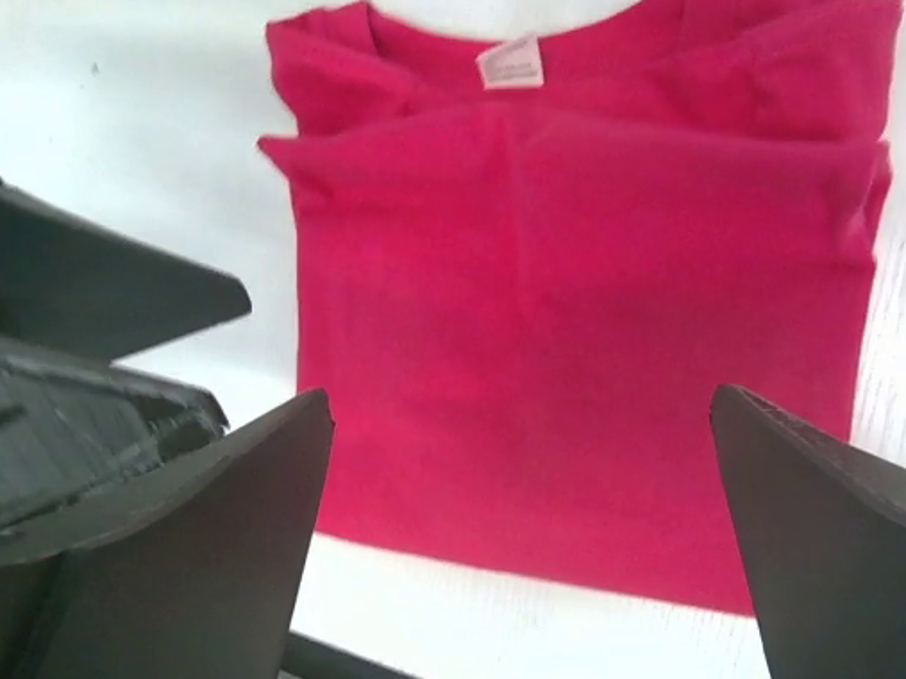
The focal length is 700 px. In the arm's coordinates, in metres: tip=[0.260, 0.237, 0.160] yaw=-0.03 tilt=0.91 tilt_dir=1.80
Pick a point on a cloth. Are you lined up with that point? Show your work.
Cloth: at (542, 268)
Spot straight below the gripper: (642, 351)
Error right in the image ≈ -0.041 m
Error up in the image ≈ 0.034 m
Image right, in the arm's axes = (cos(yaw), sin(yaw)) = (cos(-0.03), sin(-0.03)) = (1.000, -0.030)
Image up, in the arm's axes = (-sin(yaw), cos(yaw)) = (0.030, 1.000)
Move = error right * image right + error up * image up = -0.041 * (1.000, -0.030) + 0.034 * (0.030, 1.000) = (-0.040, 0.035) m
Target = tip + move = (0.260, 0.237) + (-0.040, 0.035) = (0.220, 0.272) m
Length of the move = sqrt((-0.040)^2 + 0.035^2) = 0.053 m
Lined up (within 0.02 m)? 0.053 >= 0.02, so no
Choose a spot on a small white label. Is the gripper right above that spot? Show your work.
Small white label: at (510, 67)
Spot straight below the gripper: (642, 351)
Error right in the image ≈ -0.056 m
Error up in the image ≈ 0.119 m
Image right, in the arm's axes = (cos(yaw), sin(yaw)) = (cos(-0.03), sin(-0.03)) = (1.000, -0.030)
Image up, in the arm's axes = (-sin(yaw), cos(yaw)) = (0.030, 1.000)
Move = error right * image right + error up * image up = -0.056 * (1.000, -0.030) + 0.119 * (0.030, 1.000) = (-0.052, 0.121) m
Target = tip + move = (0.260, 0.237) + (-0.052, 0.121) = (0.208, 0.358) m
Length of the move = sqrt((-0.052)^2 + 0.121^2) = 0.132 m
Lined up (within 0.02 m)? 0.132 >= 0.02, so no
